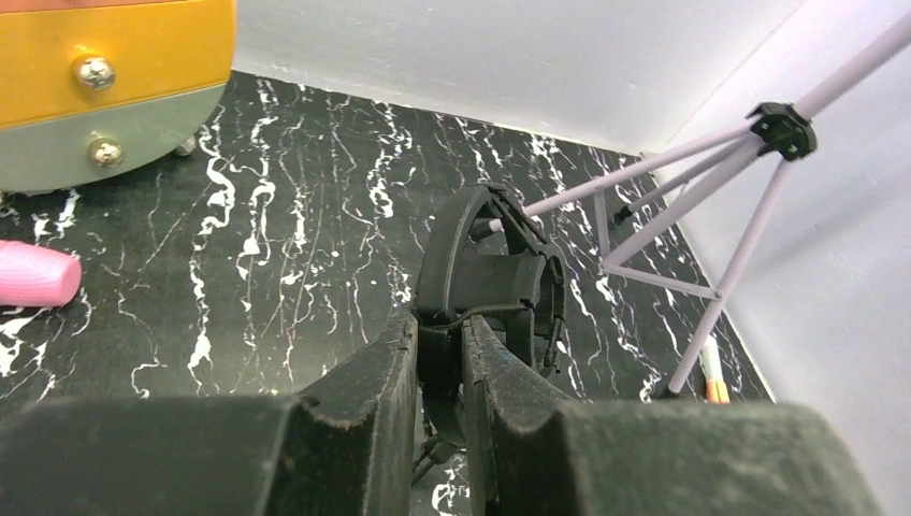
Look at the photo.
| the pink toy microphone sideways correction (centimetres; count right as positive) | -27.7 |
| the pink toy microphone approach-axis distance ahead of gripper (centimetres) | 11.4 |
